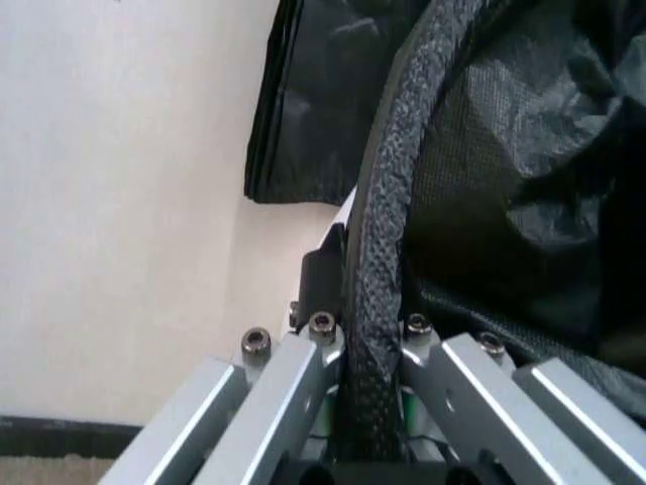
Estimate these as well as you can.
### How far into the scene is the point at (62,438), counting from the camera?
19.0 in.

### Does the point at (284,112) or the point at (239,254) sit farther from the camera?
The point at (239,254).

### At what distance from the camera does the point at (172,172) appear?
15.4 in.

